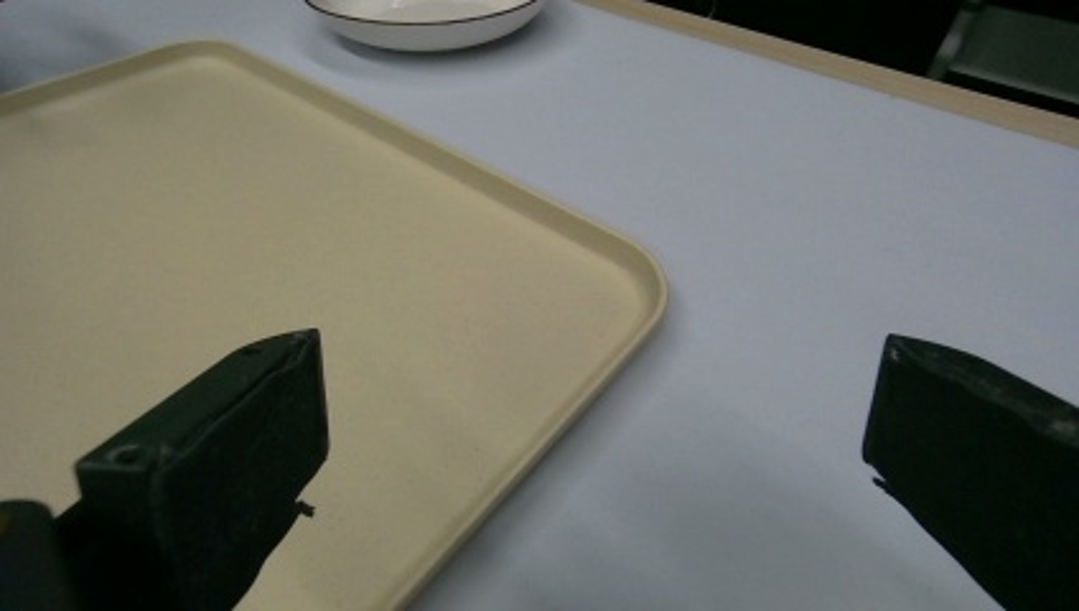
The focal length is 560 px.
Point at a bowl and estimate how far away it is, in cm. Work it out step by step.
Position in the image: (398, 31)
Opposite edges: (329, 25), (520, 25)
Apparent size = 520 - 329 = 191 px
Real size: about 12.6 cm
Depth = focal length * real size / apparent size = 560 * 12.6 / 191 = 36.9 cm
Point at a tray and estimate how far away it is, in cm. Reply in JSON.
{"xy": [230, 212], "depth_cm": 26.1}
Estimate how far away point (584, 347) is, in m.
0.21
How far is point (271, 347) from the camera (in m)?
0.08
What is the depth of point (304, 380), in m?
0.08
